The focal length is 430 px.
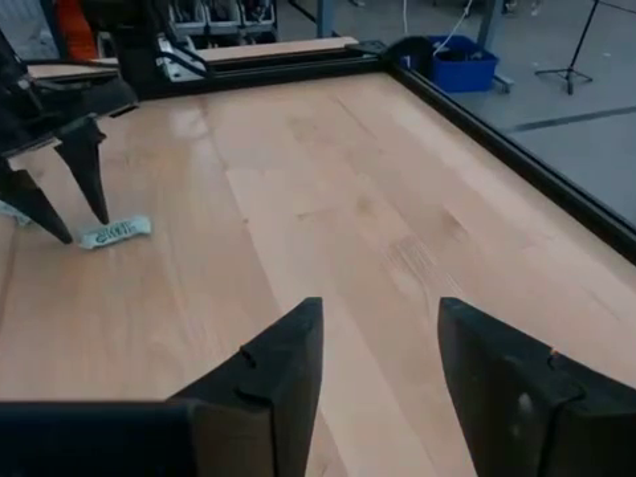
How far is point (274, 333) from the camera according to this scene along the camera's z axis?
8.2 cm

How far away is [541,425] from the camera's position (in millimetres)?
60

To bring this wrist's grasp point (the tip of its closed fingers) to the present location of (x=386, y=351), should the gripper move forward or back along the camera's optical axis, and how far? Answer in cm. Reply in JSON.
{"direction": "forward", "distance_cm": 18.3}

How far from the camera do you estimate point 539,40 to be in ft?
11.322

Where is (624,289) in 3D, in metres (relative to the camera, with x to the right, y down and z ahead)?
(0.250, 0.042, 0.335)

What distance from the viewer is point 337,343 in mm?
296

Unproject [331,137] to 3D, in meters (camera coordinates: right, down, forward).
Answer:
(0.017, -0.122, 0.518)

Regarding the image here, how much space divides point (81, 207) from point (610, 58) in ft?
12.848

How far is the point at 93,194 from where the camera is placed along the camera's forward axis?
0.364 m

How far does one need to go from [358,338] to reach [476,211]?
0.193m

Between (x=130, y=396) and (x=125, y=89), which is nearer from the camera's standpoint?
(x=130, y=396)

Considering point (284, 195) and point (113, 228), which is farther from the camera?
point (284, 195)

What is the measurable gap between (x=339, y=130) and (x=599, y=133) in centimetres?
235.7

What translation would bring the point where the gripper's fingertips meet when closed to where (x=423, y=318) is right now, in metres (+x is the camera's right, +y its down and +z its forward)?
(0.063, 0.040, 0.205)

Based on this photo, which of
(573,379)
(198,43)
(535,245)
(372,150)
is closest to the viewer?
(573,379)

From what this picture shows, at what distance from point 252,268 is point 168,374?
0.344 feet

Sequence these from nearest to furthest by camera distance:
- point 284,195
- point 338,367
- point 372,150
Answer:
point 338,367 < point 284,195 < point 372,150

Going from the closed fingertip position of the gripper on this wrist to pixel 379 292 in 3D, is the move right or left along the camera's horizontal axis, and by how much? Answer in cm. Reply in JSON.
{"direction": "right", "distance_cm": 3.3}

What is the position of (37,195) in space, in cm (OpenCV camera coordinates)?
(-22.8, -3.5, 35.7)

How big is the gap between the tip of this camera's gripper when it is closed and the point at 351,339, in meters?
0.198

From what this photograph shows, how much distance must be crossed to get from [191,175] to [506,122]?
2316 mm

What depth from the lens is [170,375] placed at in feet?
0.914

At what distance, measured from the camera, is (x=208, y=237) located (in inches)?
14.91

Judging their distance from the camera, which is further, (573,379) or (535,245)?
(535,245)

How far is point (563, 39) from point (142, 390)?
4.248m

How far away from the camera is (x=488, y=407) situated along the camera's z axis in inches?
3.02

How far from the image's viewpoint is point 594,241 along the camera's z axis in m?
0.378
